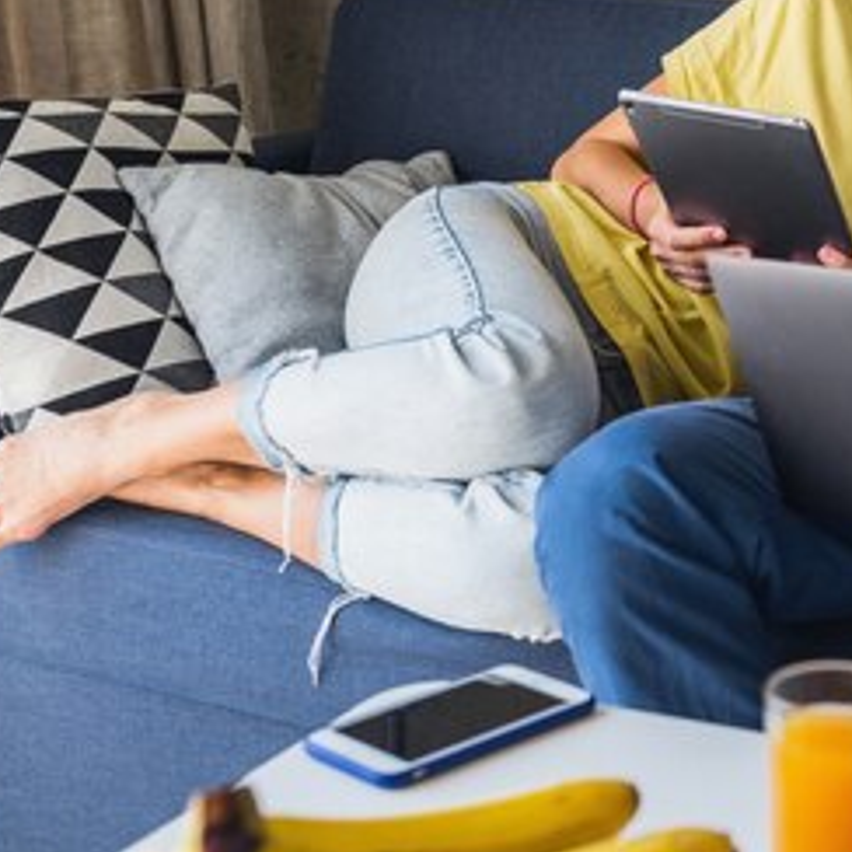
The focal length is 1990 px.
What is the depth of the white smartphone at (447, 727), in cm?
118.0
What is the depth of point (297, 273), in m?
2.055
